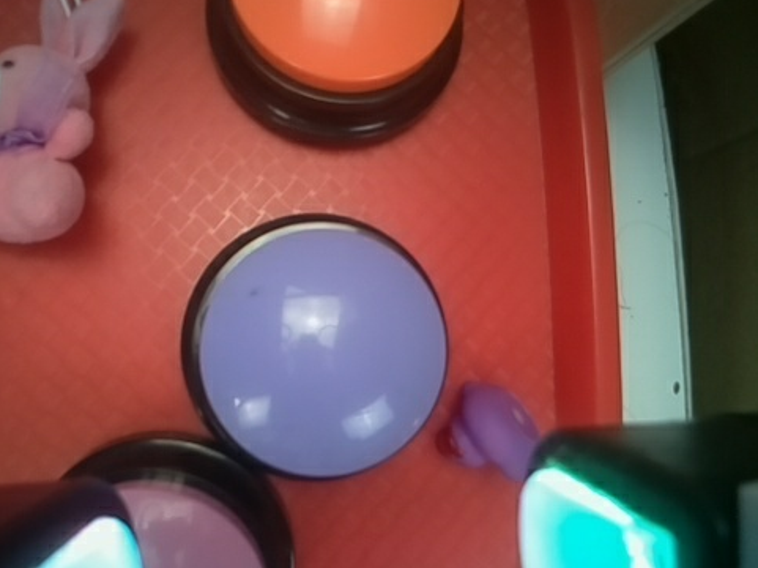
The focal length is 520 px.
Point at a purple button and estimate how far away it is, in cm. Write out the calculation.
Position in the image: (317, 340)
Edge pixels: (206, 275), (428, 417)
Size in the image = sqrt((428 - 206)**2 + (417 - 275)**2) = 264 px
Actual size ~ 7.8 cm
Depth = focal length * actual size / size in the image = 520 * 7.8 / 264 = 15.4 cm
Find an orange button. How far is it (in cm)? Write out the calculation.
Position in the image: (349, 16)
Edge pixels: (237, 15), (456, 15)
Size in the image = 456 - 237 = 219 px
Actual size ~ 6.6 cm
Depth = focal length * actual size / size in the image = 520 * 6.6 / 219 = 15.7 cm
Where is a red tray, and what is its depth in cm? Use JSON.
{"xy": [8, 357], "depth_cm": 16.9}
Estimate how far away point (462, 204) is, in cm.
18.9
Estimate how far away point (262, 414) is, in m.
0.146
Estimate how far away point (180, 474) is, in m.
0.155
